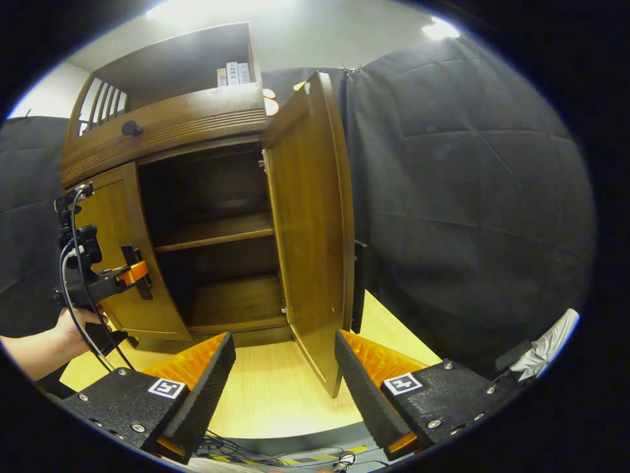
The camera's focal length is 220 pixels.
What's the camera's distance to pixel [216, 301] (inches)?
23.0 inches from the camera.
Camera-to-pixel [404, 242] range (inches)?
About 34.9 inches.
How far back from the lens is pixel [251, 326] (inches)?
19.2 inches, roughly.
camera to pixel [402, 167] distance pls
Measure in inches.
About 32.0 inches.
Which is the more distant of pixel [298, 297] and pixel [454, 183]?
Looks like pixel [454, 183].
